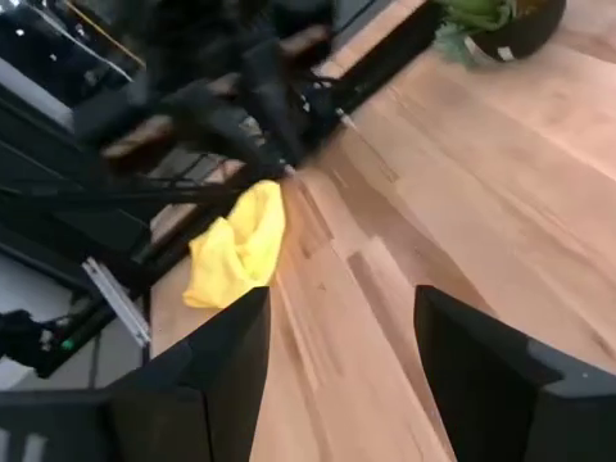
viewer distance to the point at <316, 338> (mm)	418
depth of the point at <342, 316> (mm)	414
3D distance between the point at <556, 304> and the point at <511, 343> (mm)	273
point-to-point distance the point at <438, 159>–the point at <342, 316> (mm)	196
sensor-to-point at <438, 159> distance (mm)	448
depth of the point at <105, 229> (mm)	622
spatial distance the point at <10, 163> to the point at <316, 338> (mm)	3063
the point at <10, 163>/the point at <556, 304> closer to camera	point at <556, 304>
